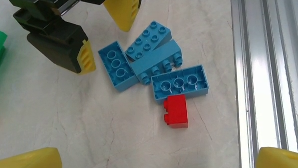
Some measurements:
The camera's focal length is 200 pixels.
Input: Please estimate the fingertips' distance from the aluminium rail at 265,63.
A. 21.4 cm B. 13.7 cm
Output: A
